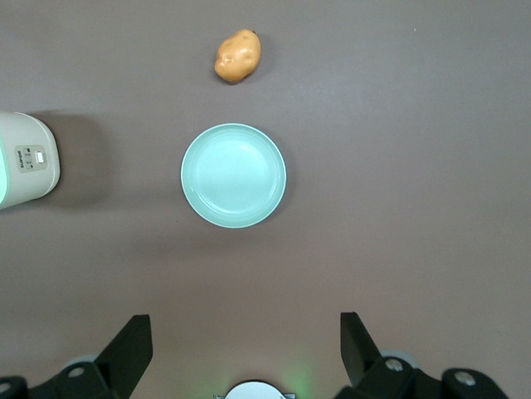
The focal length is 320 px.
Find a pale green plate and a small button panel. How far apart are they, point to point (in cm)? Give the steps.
Pale green plate: pixel (233, 176), depth ≈ 61.6 cm
Small button panel: pixel (35, 156), depth ≈ 53.9 cm
Difference in the image plane ≈ 33.1 cm
Depth difference = 61.6 - 53.9 = 7.7 cm
Total distance = sqrt(difference in the image plane^2 + depth difference^2) = sqrt(33.1^2 + 7.7^2) = 34.0 cm
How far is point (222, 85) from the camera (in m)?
0.591
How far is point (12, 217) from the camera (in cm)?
64.5
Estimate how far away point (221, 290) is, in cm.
67.6
